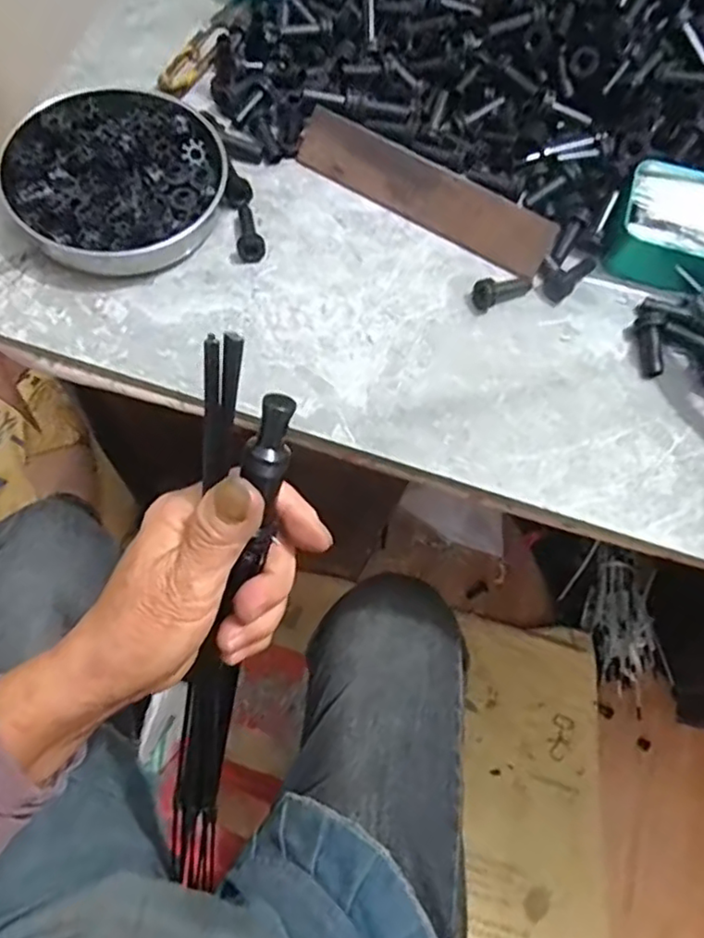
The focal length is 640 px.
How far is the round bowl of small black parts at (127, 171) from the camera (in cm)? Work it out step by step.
Endpoints: (0, 181), (228, 181)
Actual size ~ 14.9 cm
Apparent size = 228 - 0 = 228 px
Distance from the camera = focal length * actual size / apparent size = 640 * 14.9 / 228 = 41.8 cm
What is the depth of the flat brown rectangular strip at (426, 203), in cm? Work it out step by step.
Endpoints: (303, 131), (549, 254)
Actual size ~ 18.1 cm
Apparent size = sqrt((549 - 303)**2 + (254 - 131)**2) = 275 px
Distance from the camera = focal length * actual size / apparent size = 640 * 18.1 / 275 = 42.1 cm
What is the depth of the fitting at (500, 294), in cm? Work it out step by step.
Endpoints: (470, 307), (532, 280)
Actual size ~ 4.3 cm
Apparent size = sqrt((532 - 470)**2 + (307 - 280)**2) = 68 px
Distance from the camera = focal length * actual size / apparent size = 640 * 4.3 / 68 = 40.5 cm
